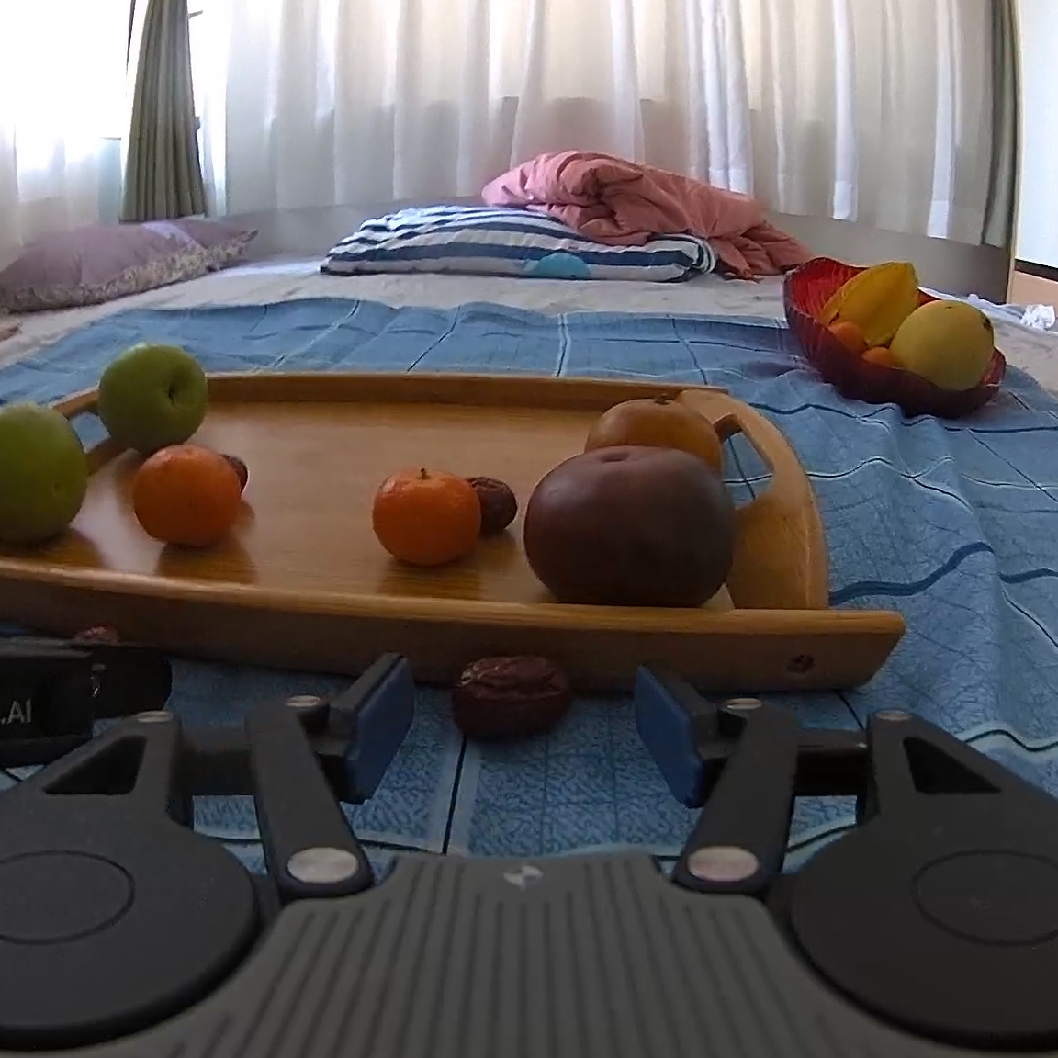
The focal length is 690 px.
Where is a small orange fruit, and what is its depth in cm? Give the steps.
Position in the image: (423, 512)
Endpoints: (372, 509), (481, 526)
Apparent size = sqrt((481 - 372)^2 + (526 - 509)^2) = 110 px
True size ≈ 3.7 cm
Distance = focal length * true size / apparent size = 690 * 3.7 / 110 = 23.2 cm
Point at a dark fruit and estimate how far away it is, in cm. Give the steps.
Position in the image: (633, 525)
Endpoints: (524, 522), (735, 529)
Apparent size = sqrt((735 - 524)^2 + (529 - 522)^2) = 211 px
True size ≈ 6.3 cm
Distance = focal length * true size / apparent size = 690 * 6.3 / 211 = 20.6 cm
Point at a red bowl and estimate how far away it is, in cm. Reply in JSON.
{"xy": [816, 280], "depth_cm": 58.1}
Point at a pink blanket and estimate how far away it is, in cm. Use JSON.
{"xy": [617, 202], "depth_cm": 112.0}
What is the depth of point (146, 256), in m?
1.261
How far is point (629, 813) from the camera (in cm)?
14.3
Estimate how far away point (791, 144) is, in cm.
147.6
